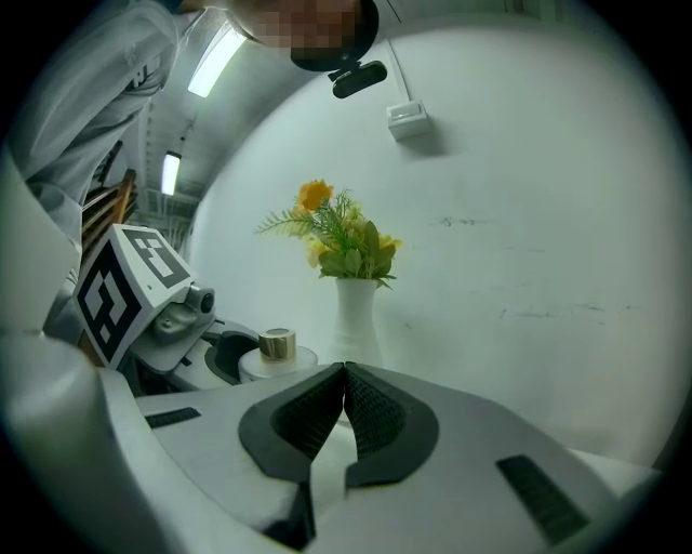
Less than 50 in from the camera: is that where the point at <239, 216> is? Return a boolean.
true

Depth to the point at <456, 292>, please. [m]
0.238 m

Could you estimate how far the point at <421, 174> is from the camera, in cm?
27.9 cm

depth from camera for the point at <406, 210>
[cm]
29.3 cm

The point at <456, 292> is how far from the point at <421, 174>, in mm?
230 mm

